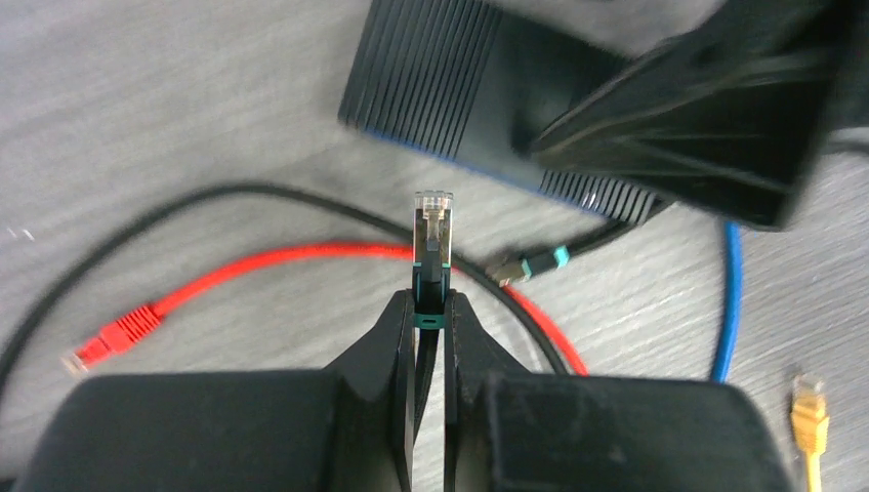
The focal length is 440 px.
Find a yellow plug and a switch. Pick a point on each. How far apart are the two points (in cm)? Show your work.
Yellow plug: at (810, 405), depth ≈ 23.9 cm
Switch: at (461, 92), depth ≈ 18.4 cm
Gap in the image plane ≈ 24.5 cm
Depth gap = 23.9 − 18.4 = 5.5 cm
Straight-line distance = √(gap in the image plane² + depth gap²) = √(24.5² + 5.5²) = 25.1 cm
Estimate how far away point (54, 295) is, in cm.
19.9
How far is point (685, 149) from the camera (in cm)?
12.5
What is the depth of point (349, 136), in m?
0.203
